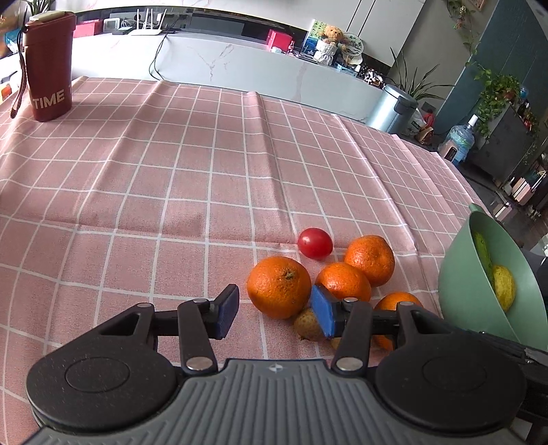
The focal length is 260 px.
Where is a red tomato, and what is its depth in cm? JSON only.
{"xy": [314, 243], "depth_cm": 20.6}
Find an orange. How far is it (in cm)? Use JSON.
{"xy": [278, 283], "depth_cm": 15.6}
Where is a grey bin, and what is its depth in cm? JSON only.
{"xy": [394, 109], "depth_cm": 130.7}
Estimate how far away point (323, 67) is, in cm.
136.9
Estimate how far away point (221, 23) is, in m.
1.259
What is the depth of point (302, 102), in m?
1.546
